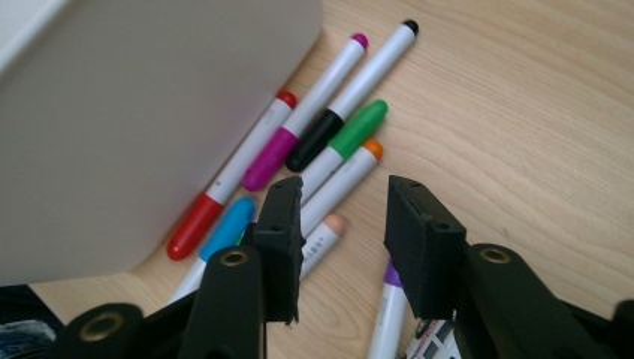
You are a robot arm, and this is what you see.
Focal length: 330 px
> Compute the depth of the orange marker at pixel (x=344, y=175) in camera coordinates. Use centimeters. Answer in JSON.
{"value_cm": 20.2}
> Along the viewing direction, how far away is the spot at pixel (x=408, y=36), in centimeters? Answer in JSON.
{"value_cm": 22.1}
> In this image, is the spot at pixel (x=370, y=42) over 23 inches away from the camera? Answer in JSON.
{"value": false}
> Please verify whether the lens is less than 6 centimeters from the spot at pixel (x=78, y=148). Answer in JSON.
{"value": false}
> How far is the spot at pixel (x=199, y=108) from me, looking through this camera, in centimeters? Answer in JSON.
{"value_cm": 16.5}
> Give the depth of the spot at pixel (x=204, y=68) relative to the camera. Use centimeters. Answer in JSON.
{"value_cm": 15.0}
